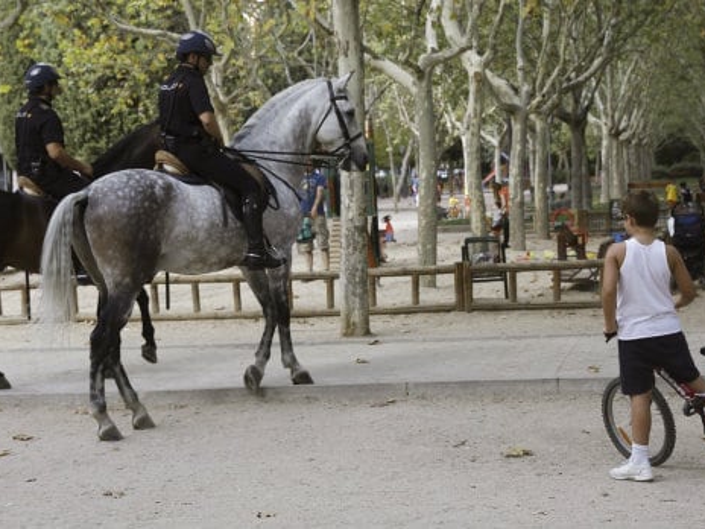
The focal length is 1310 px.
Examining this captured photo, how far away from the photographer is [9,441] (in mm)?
9540

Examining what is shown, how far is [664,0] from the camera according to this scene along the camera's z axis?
32.6 meters

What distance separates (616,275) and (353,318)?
699 centimetres

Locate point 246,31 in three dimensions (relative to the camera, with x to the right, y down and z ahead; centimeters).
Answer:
(-252, -557, 3132)

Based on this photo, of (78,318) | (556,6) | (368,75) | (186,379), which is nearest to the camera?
(186,379)

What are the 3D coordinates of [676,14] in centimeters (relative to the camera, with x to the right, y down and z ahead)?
(947, -730, 3822)

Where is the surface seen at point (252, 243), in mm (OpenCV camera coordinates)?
(-796, -164, 10479)

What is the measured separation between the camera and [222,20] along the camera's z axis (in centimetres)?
2365

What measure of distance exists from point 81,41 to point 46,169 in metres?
12.4

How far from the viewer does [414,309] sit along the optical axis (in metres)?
16.3

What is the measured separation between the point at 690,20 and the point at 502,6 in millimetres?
9679

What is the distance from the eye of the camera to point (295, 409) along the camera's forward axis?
1032 centimetres

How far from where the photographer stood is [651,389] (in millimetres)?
7393

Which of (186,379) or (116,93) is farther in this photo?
(116,93)

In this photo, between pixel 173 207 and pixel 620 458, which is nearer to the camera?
pixel 620 458

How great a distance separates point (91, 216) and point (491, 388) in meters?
3.39

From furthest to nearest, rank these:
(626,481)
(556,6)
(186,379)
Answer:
(556,6) → (186,379) → (626,481)

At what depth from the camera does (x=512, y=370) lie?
11.0 m

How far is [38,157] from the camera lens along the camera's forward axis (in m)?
11.4

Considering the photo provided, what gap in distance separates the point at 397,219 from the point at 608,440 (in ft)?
147

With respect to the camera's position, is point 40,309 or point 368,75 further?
point 368,75

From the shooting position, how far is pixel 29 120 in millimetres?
11213

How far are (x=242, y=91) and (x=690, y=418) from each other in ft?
68.6
